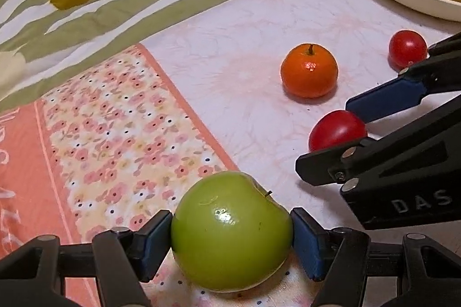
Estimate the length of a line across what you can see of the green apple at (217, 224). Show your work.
Actual size ≈ 4.9 cm
Edge pixels: (186, 193), (269, 276)
Size in pixels = √((269 − 186)² + (276 − 193)²) = 117 px
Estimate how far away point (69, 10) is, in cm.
70.1
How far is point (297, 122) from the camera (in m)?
0.221
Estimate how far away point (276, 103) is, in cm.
23.2
